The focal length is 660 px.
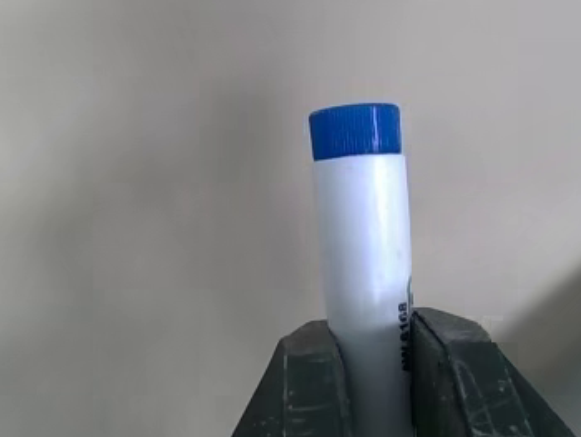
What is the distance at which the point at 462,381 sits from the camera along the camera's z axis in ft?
0.24

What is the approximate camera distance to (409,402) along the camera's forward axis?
94 millimetres

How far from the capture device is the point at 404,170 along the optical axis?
0.319 feet

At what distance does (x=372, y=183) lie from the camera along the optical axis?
93mm

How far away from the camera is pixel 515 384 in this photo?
0.239ft

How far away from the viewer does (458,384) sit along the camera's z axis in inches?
2.88

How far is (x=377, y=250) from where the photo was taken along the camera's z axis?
0.09 meters

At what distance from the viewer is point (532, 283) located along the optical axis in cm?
16.8
